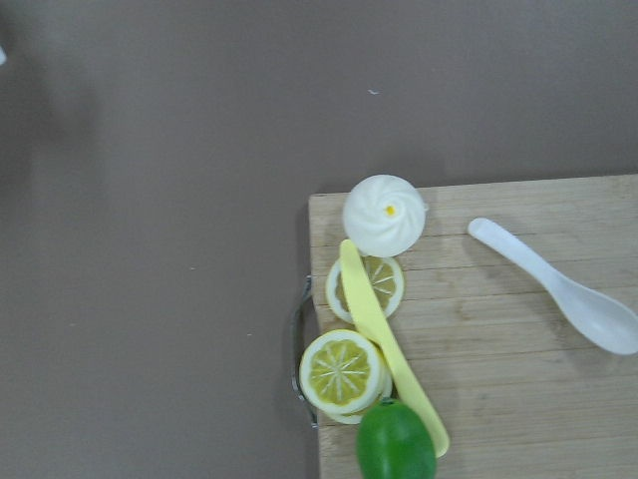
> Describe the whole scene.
A light wooden board with a metal handle on its side lies on a plain grey-brown surface. On it are lemon slices, a long pale yellow utensil-like object, a white spoon, a round white swirled item with a yellow dot, and a smooth green object near the bottom edge.
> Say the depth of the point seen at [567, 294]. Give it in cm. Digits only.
34.0
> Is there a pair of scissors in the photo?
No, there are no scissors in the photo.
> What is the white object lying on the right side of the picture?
A white spoon
